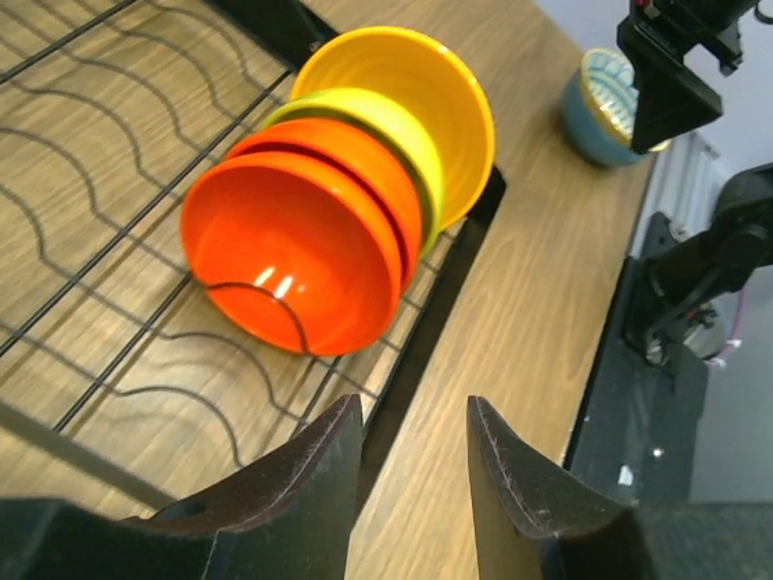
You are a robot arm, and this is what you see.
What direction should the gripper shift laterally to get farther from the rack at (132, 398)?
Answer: right
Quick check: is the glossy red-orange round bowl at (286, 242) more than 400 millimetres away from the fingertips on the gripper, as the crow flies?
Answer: no
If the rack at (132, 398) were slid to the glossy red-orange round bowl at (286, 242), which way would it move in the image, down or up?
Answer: up
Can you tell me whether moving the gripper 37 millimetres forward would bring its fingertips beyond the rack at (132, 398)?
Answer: no
